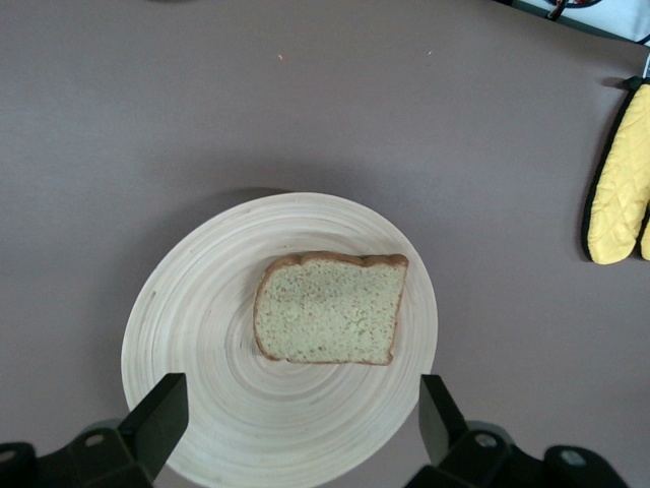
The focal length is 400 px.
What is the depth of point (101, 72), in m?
0.31
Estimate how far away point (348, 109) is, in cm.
38.3
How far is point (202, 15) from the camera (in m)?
0.33
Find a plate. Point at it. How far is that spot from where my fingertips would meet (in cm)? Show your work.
Where the fingertips would meet: at (303, 397), depth ≈ 16.4 cm
Plate: at (274, 424), depth ≈ 40.7 cm
Ahead = object depth − fingertip depth = 40.7 − 16.4 = 24.3 cm
Right of the fingertips ≈ -4.5 cm
Down from the fingertips ≈ 12.0 cm
Total distance = √(ahead² + right² + down²) = √(24.3² + (-4.5)² + 12.0²) = 27.5 cm
